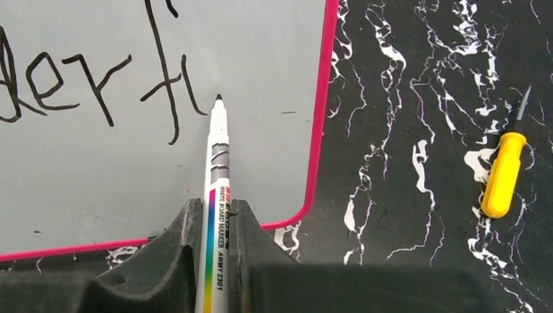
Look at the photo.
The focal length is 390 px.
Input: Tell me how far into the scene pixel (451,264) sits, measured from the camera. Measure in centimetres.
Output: Its depth is about 30.7 cm.
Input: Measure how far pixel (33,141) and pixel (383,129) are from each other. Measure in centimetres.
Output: They're about 28.0 cm apart.
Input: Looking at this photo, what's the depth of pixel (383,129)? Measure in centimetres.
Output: It's about 36.1 cm away.
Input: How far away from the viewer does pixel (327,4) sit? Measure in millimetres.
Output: 183 mm or so.
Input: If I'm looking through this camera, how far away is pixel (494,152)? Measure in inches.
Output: 14.2 in from the camera.
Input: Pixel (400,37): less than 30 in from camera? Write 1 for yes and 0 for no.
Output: 1
